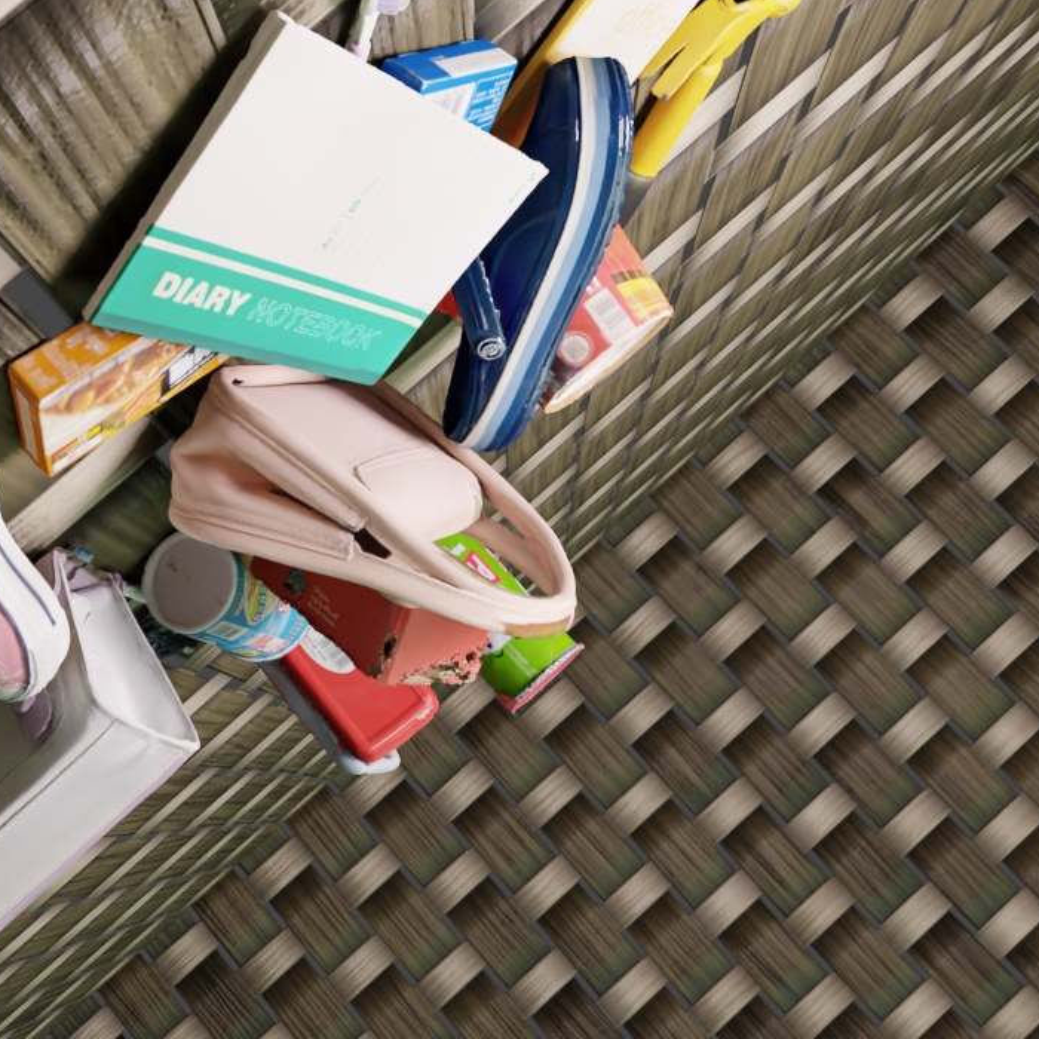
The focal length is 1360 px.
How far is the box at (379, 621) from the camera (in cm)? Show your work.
Opposite edges: (249, 566), (484, 653)
Physical span across the line of sight ≈ 15.9 cm
Span in pixels = √((484 - 249)² + (653 - 566)²) = 251 px
Depth = focal length · physical span / span in pixels = 1360 · 15.9 / 251 = 86.2 cm
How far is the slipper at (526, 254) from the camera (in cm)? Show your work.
Opposite edges: (618, 62), (455, 442)
Physical span across the line of sight ≈ 23.7 cm
Span in pixels = √((618 - 455)² + (442 - 62)²) = 413 px
Depth = focal length · physical span / span in pixels = 1360 · 23.7 / 413 = 78.0 cm
